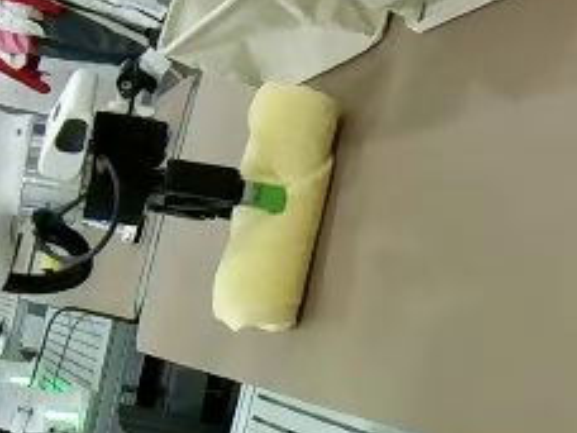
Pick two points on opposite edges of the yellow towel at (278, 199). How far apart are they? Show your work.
Real span ~ 21.6 cm
Opposite edges: (252, 328), (301, 87)
Apparent span = sqrt((301 - 252)**2 + (328 - 87)**2) = 246 px
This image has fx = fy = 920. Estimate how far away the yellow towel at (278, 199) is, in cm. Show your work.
Distance = focal length * real span / apparent span = 920 * 21.6 / 246 = 80.8 cm
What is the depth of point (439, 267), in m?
0.632
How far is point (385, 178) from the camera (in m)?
0.725
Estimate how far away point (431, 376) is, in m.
0.605
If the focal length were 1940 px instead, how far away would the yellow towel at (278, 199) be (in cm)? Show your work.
Distance = focal length * real span / apparent span = 1940 * 21.6 / 246 = 170.3 cm
